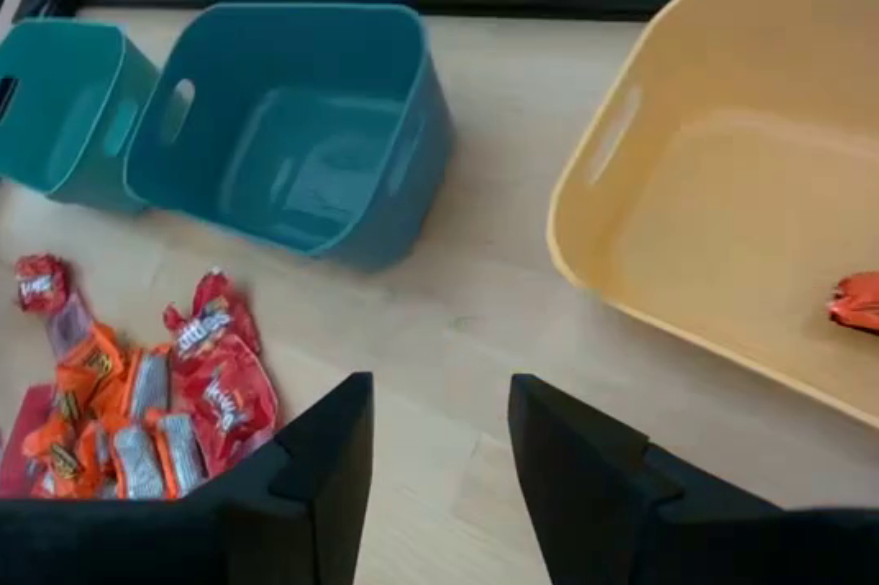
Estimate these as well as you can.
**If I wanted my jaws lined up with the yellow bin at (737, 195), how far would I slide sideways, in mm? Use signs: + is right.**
156

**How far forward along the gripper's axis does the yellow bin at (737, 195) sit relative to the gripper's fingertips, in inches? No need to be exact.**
6

